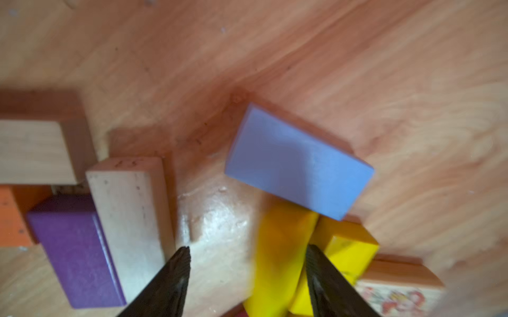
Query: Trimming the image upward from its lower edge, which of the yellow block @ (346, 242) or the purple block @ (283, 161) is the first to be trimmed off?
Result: the yellow block
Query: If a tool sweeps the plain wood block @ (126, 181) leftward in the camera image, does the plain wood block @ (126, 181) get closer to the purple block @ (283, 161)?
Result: no
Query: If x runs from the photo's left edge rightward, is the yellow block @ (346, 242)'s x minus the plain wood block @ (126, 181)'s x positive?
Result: yes
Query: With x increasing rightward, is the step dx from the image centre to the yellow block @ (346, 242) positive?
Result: yes
